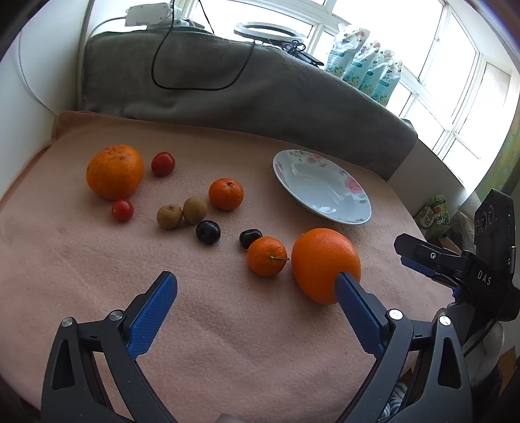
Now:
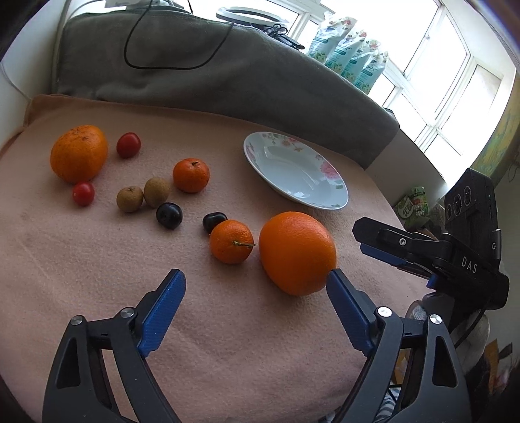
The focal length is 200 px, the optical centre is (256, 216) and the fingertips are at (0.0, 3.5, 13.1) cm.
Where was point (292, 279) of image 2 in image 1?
[321, 289]
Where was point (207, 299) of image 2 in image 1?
[245, 308]
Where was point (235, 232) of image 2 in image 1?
[271, 248]
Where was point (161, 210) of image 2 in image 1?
[201, 228]
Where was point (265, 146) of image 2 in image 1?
[292, 164]
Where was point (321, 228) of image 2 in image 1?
[348, 243]
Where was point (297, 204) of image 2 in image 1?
[324, 219]
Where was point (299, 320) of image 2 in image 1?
[327, 327]
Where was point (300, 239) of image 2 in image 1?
[329, 253]
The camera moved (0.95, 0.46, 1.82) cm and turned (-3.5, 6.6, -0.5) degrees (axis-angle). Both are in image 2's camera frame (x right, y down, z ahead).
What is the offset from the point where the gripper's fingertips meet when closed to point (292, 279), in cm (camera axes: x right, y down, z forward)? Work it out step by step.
Same point in image 1: (321, 289)
Lens distortion: small
With the camera's turn undone = (321, 289) rotated by (3.5, -6.6, 0.5) degrees = (295, 274)
Shift in y = 274 − 279 = -5 px, too small to triangulate
Estimated depth ≈ 14.8 cm
Right of the camera ≈ 2.8 cm
Down from the camera ≈ 4.9 cm
Offset = (right, down, depth) − fingertips = (2.8, 4.9, 14.8) − (0.0, 3.5, 13.1) = (2.8, 1.4, 1.7) cm
Between the fingers? maybe
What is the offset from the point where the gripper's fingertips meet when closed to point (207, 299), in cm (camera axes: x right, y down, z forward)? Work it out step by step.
Same point in image 1: (245, 308)
Lens distortion: too large to triangulate
Estimated depth ≈ 14.1 cm
Right of the camera ≈ -3.7 cm
Down from the camera ≈ 6.4 cm
Offset = (right, down, depth) − fingertips = (-3.7, 6.4, 14.1) − (0.0, 3.5, 13.1) = (-3.7, 2.9, 1.0) cm
Between the fingers? no
